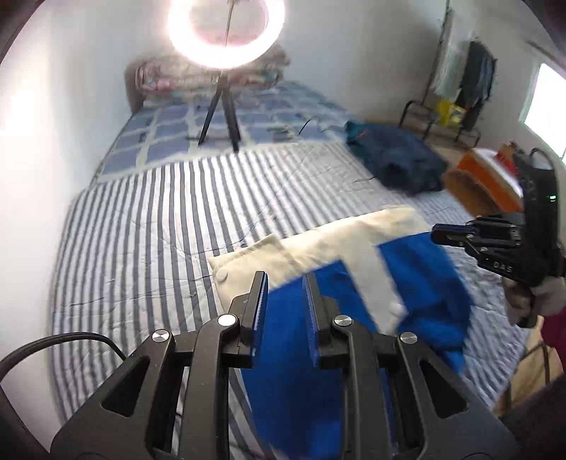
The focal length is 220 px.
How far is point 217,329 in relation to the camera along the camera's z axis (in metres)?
0.069

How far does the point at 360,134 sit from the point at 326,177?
0.516 ft

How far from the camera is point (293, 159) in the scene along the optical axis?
0.488 metres

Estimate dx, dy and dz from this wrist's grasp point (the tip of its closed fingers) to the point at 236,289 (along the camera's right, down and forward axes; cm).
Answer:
(-4.8, 3.1, 7.6)

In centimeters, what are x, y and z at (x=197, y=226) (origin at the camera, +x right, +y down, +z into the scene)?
(-13.6, 0.5, 32.0)

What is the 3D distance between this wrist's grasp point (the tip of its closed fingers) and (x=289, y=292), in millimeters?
73

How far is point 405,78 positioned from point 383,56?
0.380m

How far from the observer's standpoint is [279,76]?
93.0 centimetres

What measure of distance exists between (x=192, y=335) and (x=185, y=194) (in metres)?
0.345

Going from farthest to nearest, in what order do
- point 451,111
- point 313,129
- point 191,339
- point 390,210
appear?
point 451,111 → point 313,129 → point 390,210 → point 191,339

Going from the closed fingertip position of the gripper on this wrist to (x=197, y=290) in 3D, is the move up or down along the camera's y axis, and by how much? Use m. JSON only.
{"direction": "down", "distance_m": 0.050}

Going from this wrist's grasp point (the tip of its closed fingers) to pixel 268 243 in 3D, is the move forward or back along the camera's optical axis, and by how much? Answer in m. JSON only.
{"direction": "forward", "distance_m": 0.116}

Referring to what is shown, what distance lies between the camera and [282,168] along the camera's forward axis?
45.8 cm

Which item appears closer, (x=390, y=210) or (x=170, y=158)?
(x=390, y=210)

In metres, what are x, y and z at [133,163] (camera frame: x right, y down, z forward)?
(-0.389, -0.154, 0.447)

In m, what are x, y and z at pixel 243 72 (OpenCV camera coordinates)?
(-0.195, -0.711, 0.837)

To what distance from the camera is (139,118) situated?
685 millimetres

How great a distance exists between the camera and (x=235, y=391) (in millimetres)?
172

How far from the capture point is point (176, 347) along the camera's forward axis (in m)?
0.063

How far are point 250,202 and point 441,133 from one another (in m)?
2.868

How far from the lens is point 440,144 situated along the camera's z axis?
181.3 centimetres

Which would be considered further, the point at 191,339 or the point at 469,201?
the point at 469,201

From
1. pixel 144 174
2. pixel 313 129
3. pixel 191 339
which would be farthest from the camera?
pixel 313 129

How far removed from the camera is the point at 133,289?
0.756ft

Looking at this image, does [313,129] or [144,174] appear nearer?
[144,174]

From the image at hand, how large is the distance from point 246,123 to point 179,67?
1.584 feet

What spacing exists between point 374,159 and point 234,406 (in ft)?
1.706
